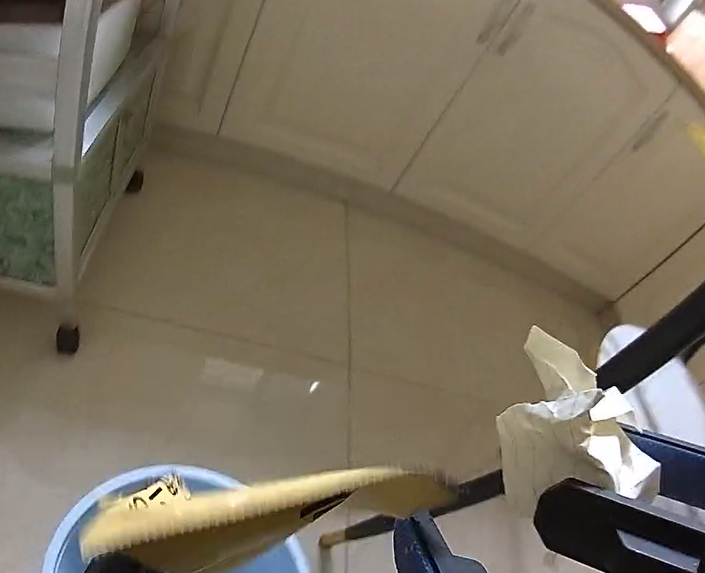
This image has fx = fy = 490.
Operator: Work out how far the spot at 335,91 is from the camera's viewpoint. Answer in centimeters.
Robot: 119.8 centimeters
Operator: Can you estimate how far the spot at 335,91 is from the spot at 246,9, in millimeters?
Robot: 306 millimeters
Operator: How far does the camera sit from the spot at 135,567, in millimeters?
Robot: 73 millimeters
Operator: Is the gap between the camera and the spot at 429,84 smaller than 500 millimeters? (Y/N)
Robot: N
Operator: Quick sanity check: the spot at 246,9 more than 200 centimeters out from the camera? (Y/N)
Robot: N
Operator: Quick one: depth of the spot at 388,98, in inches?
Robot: 48.0 inches
